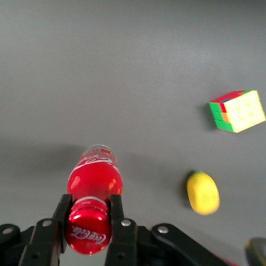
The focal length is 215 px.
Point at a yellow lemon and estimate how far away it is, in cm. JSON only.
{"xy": [202, 192], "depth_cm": 38.4}
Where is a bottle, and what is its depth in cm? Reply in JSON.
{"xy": [93, 182], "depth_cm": 16.5}
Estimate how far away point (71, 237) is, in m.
0.12
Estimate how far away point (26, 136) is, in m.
0.40
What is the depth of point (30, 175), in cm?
41.6
